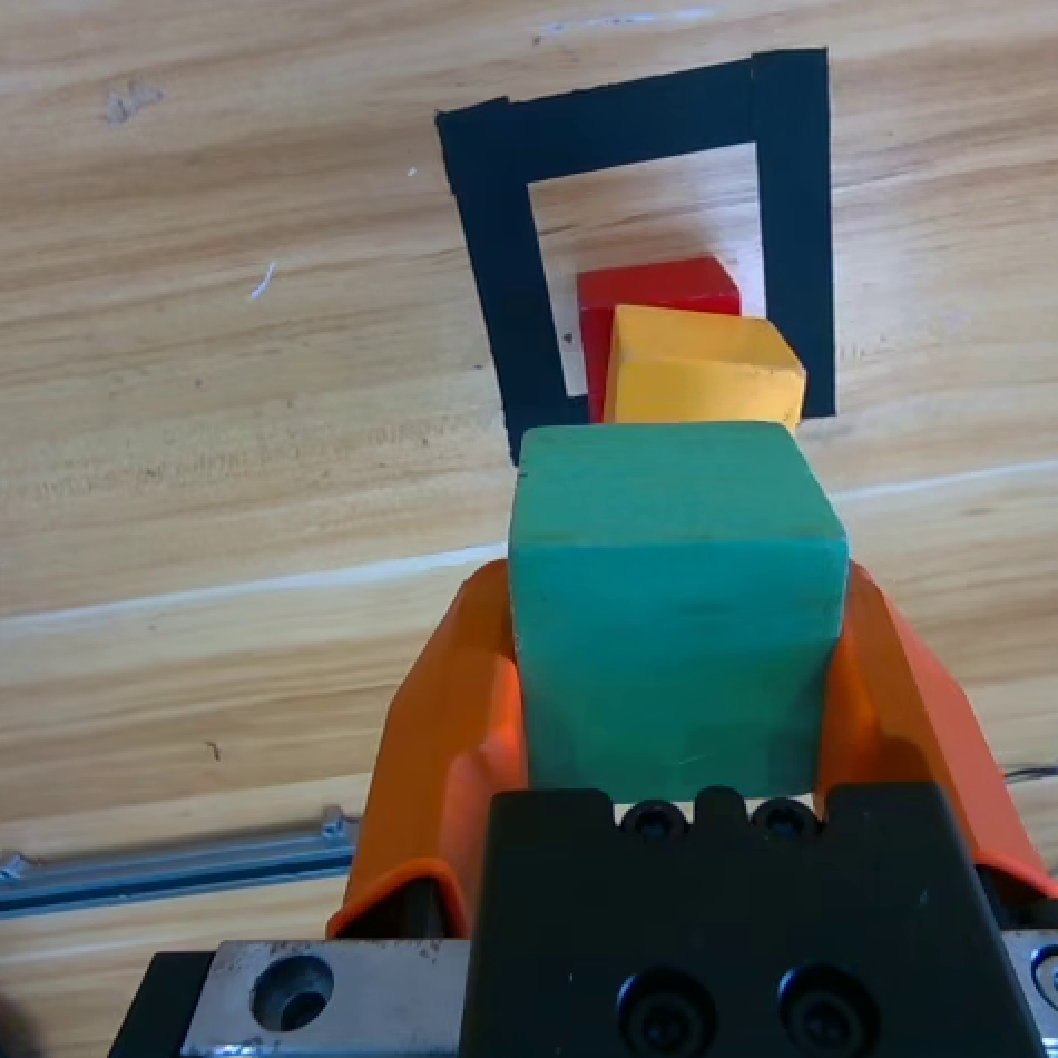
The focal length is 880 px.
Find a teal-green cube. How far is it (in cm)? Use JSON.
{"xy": [676, 551], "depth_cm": 10.6}
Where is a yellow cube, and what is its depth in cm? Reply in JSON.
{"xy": [684, 364], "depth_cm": 18.0}
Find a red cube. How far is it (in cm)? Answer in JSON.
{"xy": [684, 283], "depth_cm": 22.7}
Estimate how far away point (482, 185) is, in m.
0.24
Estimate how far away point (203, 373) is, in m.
0.26
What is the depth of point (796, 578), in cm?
10.8
